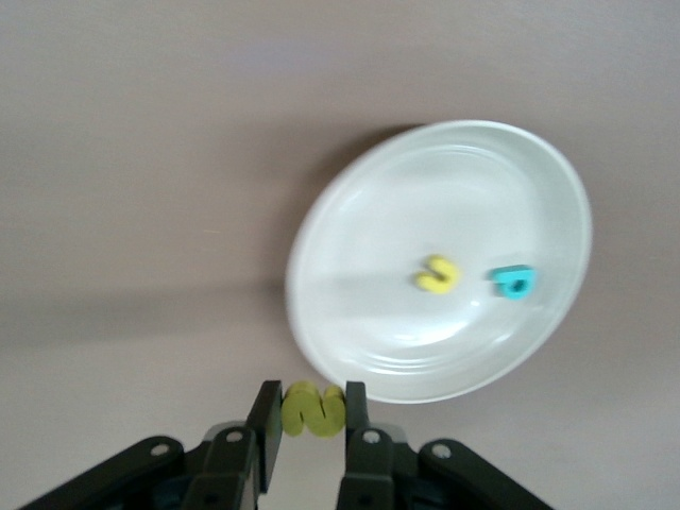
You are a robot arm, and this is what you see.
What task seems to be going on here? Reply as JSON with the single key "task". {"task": "moving small letter-shaped pieces to or from a plate with a gripper"}
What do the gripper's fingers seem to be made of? Black plastic, by the look of it
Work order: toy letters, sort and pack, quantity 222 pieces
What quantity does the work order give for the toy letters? The work order gives a quantity of 222 pieces.
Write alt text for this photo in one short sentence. A black gripper holds a yellow piece near a white plate with a yellow and a blue letter on it.
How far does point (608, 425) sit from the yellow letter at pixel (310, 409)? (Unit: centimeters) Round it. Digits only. 39
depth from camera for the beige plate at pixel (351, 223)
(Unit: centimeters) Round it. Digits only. 25
